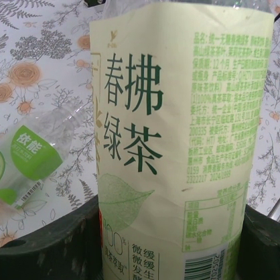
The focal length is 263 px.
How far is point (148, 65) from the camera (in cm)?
6.3
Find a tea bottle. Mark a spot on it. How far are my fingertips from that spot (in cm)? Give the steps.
Where the fingertips would meet: pixel (168, 194), depth: about 14.9 cm
Tea bottle: pixel (178, 161), depth: about 7.0 cm
Forward = object depth - fingertip depth = 7.0 - 14.9 = -7.9 cm
Right of the fingertips: about 0.2 cm
Down from the fingertips: about -1.9 cm
Straight-line distance = sqrt(forward^2 + right^2 + down^2) = sqrt((-7.9)^2 + 0.2^2 + (-1.9)^2) = 8.1 cm
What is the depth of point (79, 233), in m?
0.091
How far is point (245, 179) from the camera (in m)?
0.084
